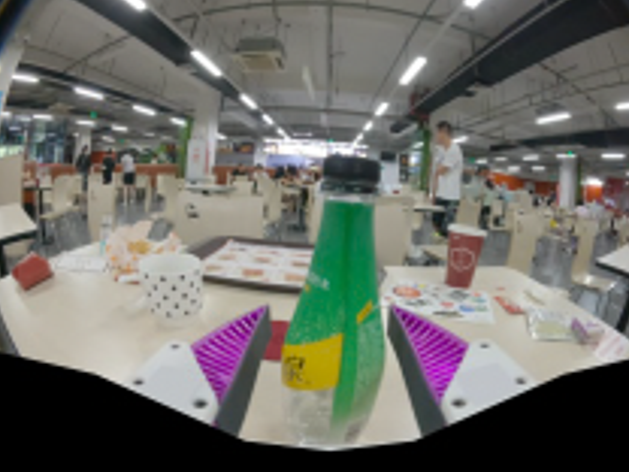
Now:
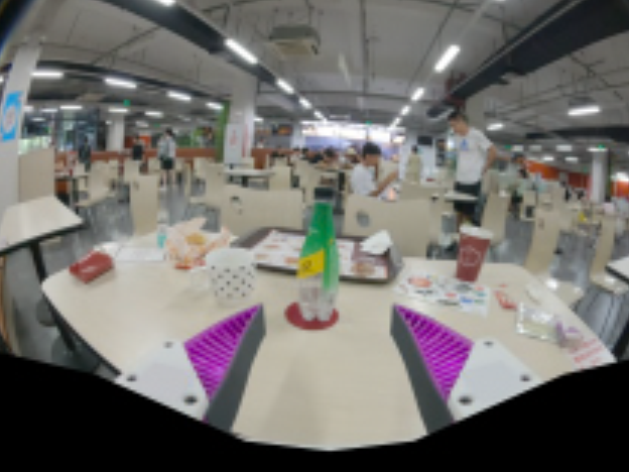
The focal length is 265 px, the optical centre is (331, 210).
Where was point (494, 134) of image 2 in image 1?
[458, 148]
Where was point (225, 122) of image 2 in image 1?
[188, 138]
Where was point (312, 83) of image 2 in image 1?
[276, 98]
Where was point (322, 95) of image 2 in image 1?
[285, 111]
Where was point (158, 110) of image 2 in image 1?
[124, 125]
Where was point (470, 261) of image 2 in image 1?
[463, 264]
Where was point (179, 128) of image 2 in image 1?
[143, 145]
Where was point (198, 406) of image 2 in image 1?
on the gripper
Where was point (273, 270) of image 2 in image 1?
[228, 284]
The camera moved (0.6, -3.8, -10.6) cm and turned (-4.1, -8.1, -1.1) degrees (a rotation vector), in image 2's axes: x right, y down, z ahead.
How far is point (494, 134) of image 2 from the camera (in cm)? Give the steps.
Match in image 1: (458, 148)
Lens distortion: too large to triangulate
Depth by eye ~ 678.1 cm
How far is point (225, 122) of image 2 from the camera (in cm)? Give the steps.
Match in image 1: (188, 138)
Lens distortion: too large to triangulate
Depth by eye ~ 665.0 cm
